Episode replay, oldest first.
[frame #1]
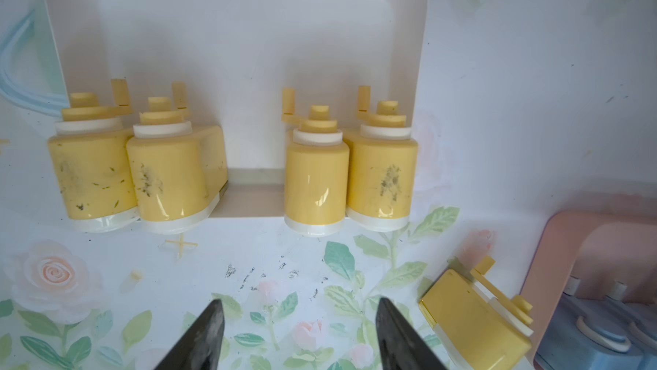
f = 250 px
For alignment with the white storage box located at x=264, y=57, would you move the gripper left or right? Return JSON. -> {"estimate": "left"}
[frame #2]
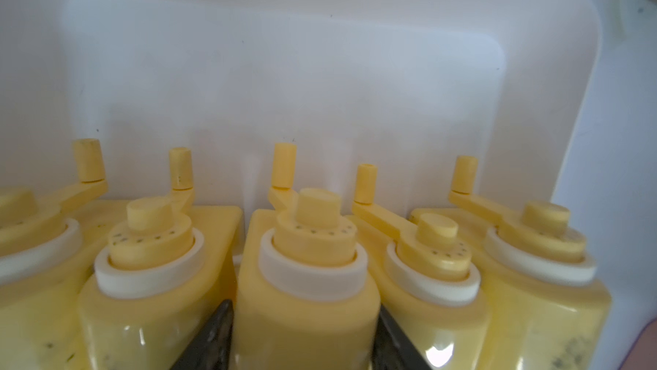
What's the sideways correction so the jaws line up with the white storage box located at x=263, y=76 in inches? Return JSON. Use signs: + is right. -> {"right_in": -0.9}
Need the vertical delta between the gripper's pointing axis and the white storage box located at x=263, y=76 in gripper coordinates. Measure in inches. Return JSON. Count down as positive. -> {"down_in": -2.8}
